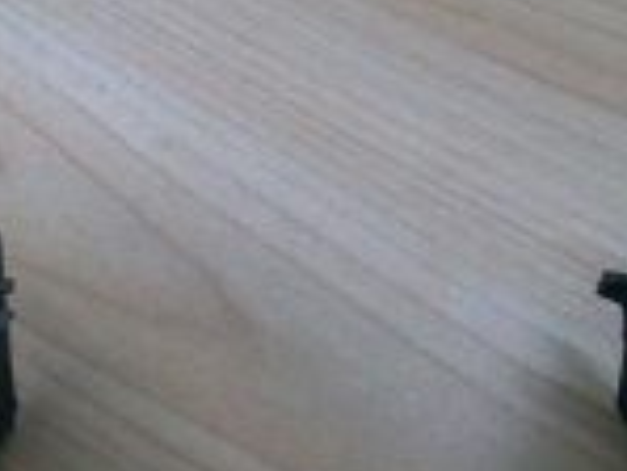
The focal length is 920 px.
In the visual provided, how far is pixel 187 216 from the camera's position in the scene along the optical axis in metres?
0.117

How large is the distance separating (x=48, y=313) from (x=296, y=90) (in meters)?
0.046

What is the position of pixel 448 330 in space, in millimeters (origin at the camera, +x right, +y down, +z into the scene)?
(16, 11, 113)

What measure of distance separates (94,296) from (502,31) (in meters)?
0.070

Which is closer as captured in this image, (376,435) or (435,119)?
(376,435)

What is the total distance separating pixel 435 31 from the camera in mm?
135

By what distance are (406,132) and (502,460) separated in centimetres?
4.5

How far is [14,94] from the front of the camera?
0.124 meters

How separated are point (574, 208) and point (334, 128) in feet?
0.109

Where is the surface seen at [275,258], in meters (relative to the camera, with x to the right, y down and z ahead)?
(-0.005, 0.003, 0.116)

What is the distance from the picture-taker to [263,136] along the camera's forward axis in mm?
124

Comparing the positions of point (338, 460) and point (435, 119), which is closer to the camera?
point (338, 460)

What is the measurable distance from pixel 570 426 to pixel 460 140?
40mm

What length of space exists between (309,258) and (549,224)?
0.032m

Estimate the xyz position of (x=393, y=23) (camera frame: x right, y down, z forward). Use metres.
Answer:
(0.012, -0.031, 0.135)

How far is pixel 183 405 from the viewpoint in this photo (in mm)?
106

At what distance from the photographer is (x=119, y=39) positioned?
5.11 inches

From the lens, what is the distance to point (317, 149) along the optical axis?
12.4 centimetres

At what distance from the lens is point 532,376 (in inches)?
4.37

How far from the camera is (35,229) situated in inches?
4.52
